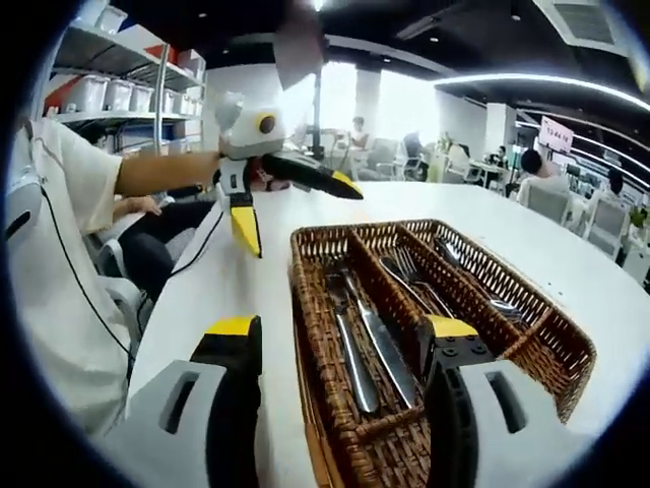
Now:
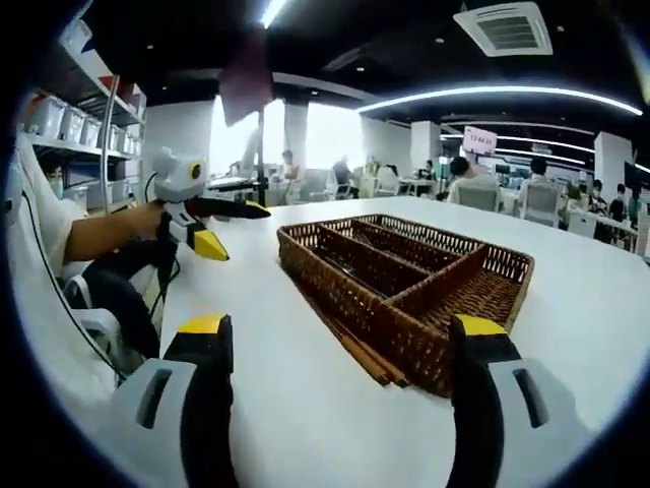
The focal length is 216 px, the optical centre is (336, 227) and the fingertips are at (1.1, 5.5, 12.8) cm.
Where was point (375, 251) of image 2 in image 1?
[403, 285]
